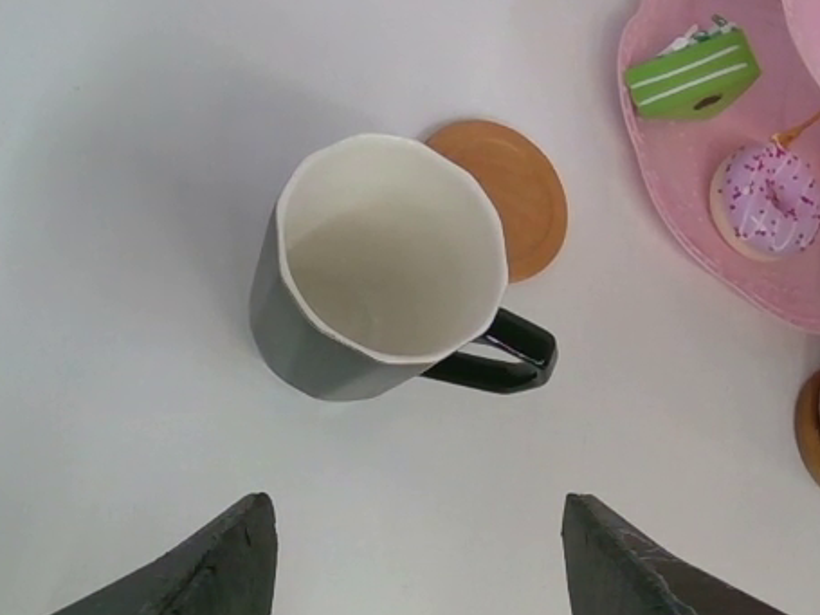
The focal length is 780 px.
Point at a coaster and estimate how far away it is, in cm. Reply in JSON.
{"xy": [478, 145], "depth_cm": 41.0}
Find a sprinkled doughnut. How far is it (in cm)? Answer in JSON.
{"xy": [765, 190], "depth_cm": 43.3}
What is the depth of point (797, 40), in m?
0.354
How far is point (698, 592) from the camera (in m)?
0.094
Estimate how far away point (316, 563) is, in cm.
34.7
